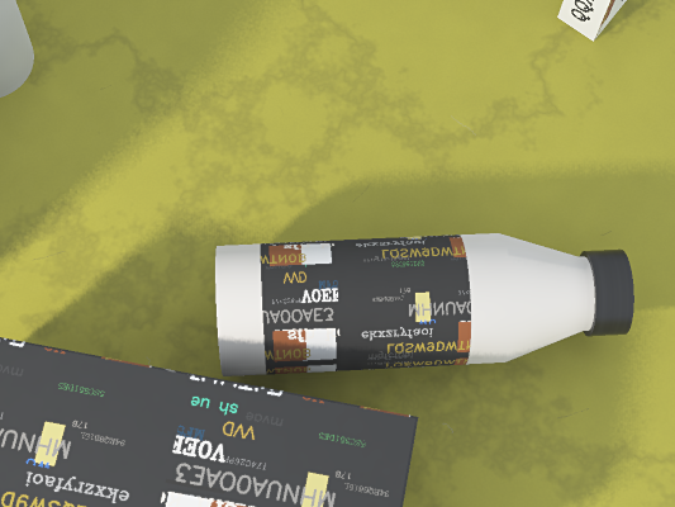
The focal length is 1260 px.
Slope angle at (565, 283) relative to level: 19°
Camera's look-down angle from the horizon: 69°
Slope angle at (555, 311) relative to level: 41°
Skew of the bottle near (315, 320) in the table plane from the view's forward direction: 83°
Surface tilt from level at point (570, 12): 90°
